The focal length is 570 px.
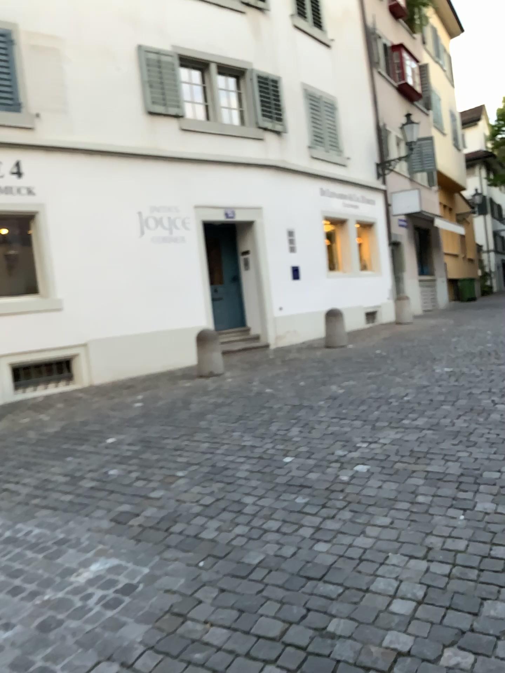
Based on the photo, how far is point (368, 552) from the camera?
8.63ft

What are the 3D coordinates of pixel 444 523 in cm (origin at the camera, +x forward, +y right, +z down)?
(283, 96, 97)

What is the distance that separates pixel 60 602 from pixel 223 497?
118cm

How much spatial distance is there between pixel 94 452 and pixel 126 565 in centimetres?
201

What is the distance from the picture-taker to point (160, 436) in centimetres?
491

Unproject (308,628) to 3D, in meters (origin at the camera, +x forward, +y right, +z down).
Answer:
(2.13, 0.21, 1.12)

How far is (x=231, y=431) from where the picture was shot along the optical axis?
15.9 feet

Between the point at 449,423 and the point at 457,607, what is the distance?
94.8 inches

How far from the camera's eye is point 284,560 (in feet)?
8.66

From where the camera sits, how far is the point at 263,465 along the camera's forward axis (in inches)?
155

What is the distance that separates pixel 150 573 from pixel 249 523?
621 mm

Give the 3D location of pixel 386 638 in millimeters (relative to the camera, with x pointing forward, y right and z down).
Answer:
(2027, 482, 1105)

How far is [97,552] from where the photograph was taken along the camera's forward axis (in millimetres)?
2943

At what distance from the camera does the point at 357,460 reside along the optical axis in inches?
151

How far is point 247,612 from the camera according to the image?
89.4 inches

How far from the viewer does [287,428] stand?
4.77 m
